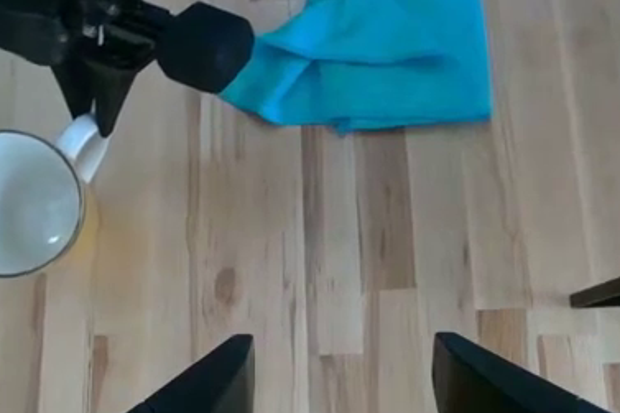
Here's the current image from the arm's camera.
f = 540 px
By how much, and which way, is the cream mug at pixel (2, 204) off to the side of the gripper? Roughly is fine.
Left by 0.22 m
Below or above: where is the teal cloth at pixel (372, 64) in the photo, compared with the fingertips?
Above
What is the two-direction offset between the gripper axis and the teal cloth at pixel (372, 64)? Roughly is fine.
Right by 0.05 m; up by 0.05 m
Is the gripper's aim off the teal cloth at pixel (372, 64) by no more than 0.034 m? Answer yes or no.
No
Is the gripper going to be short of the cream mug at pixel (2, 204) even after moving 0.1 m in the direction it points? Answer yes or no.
Yes
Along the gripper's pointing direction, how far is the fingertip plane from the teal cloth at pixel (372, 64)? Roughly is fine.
0.38 m
